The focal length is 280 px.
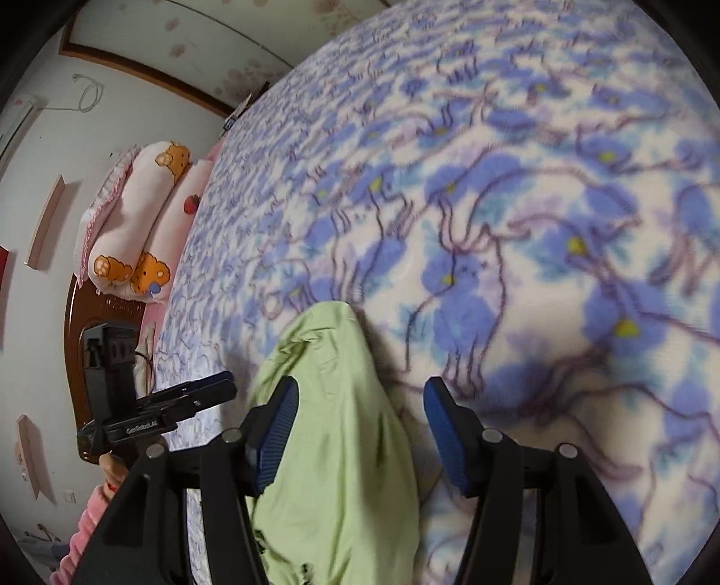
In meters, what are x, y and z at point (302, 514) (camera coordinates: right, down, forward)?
(-0.050, 0.173, 0.184)

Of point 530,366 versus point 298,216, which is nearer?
point 530,366

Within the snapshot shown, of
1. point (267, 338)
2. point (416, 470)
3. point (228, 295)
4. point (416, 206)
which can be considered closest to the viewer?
point (416, 470)

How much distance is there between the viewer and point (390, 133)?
25.2 cm

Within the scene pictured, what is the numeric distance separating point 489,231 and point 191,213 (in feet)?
3.41

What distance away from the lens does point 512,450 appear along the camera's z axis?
6.5cm

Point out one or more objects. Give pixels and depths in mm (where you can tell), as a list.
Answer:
- hood (333, 360): 211 mm
- whole bed (540, 225): 140 mm
- dark wooden headboard (77, 324)

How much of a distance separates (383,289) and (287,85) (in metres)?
0.81

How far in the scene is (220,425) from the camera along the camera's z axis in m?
0.34

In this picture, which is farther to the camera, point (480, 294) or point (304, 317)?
point (304, 317)

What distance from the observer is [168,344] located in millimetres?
609

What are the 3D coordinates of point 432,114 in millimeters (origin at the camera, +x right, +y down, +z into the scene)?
(72, -197, 221)

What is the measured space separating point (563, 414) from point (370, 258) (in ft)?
0.59

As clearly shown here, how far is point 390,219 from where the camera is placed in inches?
8.75

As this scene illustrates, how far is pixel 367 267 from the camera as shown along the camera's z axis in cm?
22.4

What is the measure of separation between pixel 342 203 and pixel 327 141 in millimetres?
150

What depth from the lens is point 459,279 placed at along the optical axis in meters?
0.17

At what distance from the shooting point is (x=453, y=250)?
0.587 feet
